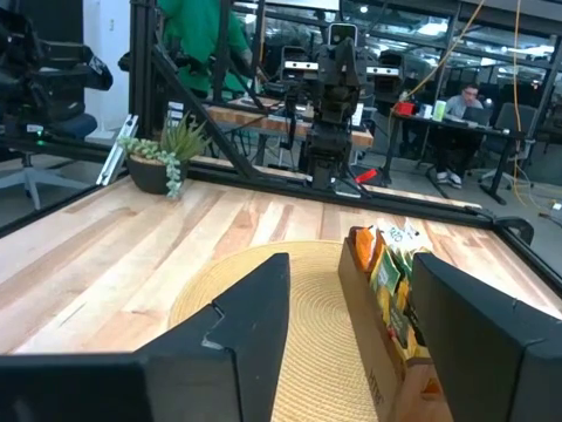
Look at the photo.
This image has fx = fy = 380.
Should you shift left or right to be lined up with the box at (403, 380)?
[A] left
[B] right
B
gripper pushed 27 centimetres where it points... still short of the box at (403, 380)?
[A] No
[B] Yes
A
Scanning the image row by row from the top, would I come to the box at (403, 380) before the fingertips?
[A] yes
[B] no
B
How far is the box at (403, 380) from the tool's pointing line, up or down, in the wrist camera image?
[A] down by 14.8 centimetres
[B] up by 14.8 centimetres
A
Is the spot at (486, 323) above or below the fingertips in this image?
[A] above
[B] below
B
